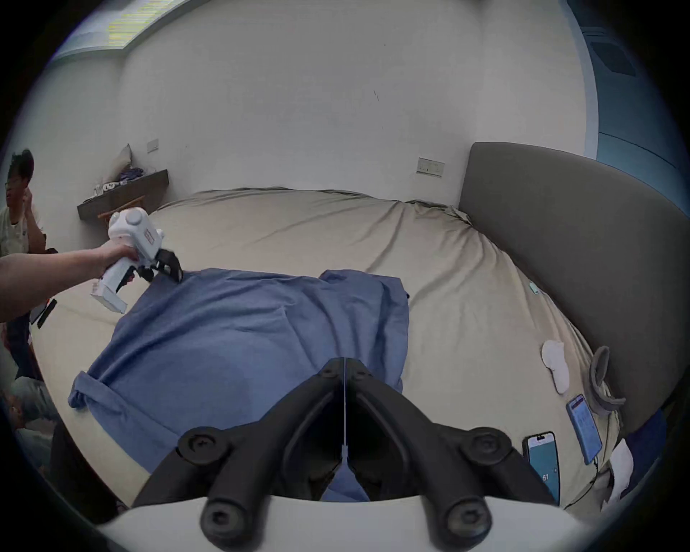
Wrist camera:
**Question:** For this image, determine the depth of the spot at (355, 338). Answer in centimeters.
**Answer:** About 31.7 centimetres.

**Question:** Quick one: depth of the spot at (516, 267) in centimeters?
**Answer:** About 61.0 centimetres.

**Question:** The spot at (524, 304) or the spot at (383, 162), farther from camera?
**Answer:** The spot at (383, 162).

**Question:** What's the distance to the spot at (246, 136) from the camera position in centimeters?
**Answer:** About 104.7 centimetres.

